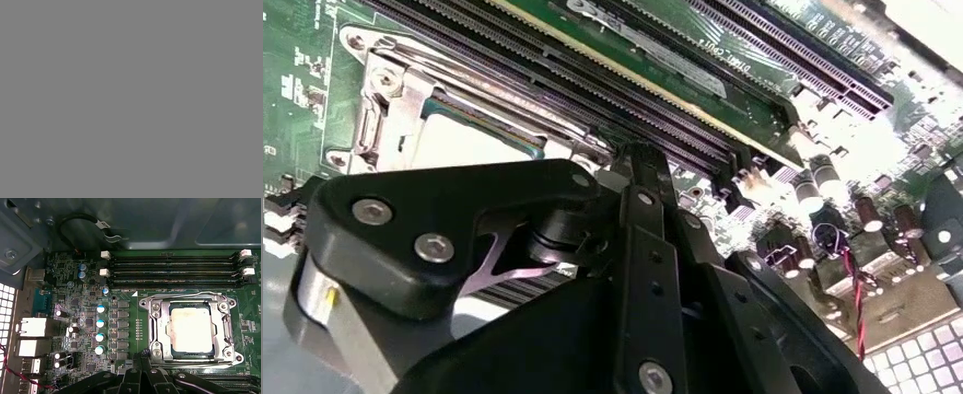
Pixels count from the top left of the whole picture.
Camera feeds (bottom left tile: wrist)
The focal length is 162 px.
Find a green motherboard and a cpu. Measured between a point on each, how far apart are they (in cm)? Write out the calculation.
Green motherboard: at (81, 320), depth: about 17.5 cm
Cpu: at (191, 330), depth: about 16.1 cm
Offset in the image plane: about 11.5 cm
Depth offset = 17.5 - 16.1 = 1.4 cm
Straight-line distance = sqrt(offset in the image plane^2 + depth offset^2) = sqrt(11.5^2 + 1.4^2) = 11.6 cm
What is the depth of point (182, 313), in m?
0.165
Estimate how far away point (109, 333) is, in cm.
17.1
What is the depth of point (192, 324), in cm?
16.2
